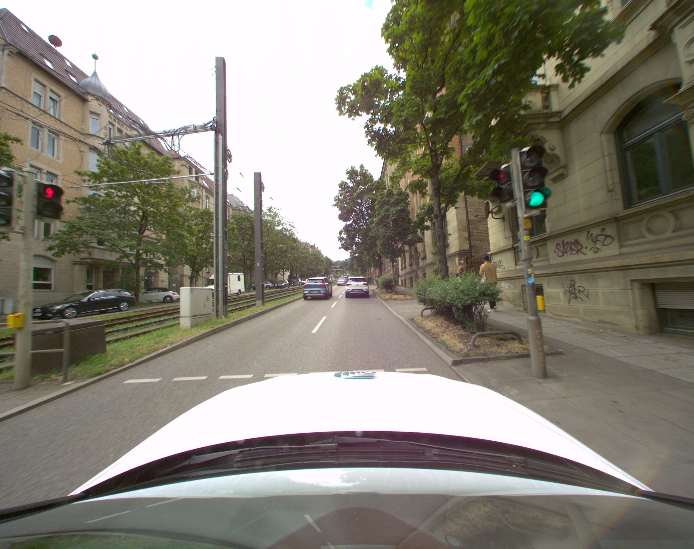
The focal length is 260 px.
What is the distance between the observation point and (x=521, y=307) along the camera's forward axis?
832cm

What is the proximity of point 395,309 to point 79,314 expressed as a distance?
17.4 metres

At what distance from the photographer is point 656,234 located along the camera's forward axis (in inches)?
181

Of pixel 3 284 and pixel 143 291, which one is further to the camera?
pixel 143 291

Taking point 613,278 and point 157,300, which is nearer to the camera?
point 613,278

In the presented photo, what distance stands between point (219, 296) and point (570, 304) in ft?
36.1

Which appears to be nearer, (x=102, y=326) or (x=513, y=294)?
(x=102, y=326)

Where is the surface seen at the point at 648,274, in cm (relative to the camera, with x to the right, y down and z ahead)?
(534, 2, 467)

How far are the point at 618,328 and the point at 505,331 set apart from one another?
112 inches

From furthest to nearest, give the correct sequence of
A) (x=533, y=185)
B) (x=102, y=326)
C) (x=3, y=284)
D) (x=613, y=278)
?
(x=3, y=284) > (x=613, y=278) > (x=102, y=326) > (x=533, y=185)

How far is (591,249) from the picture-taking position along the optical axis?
5.80 m

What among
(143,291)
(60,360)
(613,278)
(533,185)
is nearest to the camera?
(533,185)

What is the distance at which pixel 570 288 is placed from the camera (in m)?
6.40

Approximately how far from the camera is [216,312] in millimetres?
9552

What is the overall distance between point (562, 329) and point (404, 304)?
750 centimetres

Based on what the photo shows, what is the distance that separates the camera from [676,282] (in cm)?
454

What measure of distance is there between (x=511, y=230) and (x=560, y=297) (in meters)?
2.82

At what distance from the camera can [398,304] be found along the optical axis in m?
13.2

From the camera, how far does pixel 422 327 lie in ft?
22.3

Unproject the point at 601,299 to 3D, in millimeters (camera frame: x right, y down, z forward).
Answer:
(5386, 555, 5605)

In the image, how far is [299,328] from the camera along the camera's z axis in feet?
26.4

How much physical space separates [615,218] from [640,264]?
107cm

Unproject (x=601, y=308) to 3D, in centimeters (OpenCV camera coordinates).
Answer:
(540, 76, 561)
